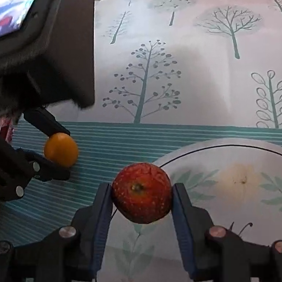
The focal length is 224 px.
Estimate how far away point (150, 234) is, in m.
0.153
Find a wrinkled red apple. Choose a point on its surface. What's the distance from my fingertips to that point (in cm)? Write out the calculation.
Where the fingertips would meet: at (142, 192), depth ≈ 12.9 cm
Wrinkled red apple: at (141, 193), depth ≈ 10.6 cm
Ahead = object depth - fingertip depth = 10.6 - 12.9 = -2.3 cm
Right of the fingertips ≈ -0.1 cm
Down from the fingertips ≈ -0.6 cm
Total distance = √(ahead² + right² + down²) = √((-2.3)² + (-0.1)² + (-0.6)²) = 2.4 cm
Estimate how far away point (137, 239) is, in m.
0.154
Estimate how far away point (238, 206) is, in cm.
14.5
